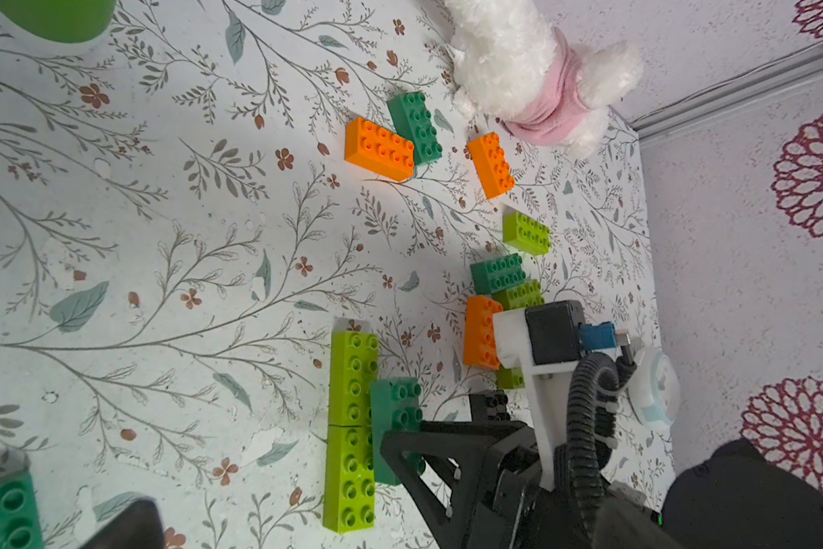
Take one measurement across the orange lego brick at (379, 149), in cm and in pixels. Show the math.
Actual size ≈ 6.5 cm
Edge pixels: (346, 136), (413, 163)
Size in pixels = √((413 - 346)² + (163 - 136)²) = 72 px
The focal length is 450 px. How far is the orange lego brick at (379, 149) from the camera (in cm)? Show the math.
Depth = focal length × actual size / size in pixels = 450 × 6.5 / 72 = 40.6 cm
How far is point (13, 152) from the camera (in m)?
0.245
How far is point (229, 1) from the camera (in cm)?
34.5
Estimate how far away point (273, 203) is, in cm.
33.7
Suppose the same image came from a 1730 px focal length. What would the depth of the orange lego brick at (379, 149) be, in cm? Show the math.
Depth = focal length × actual size / size in pixels = 1730 × 6.5 / 72 = 156.2 cm
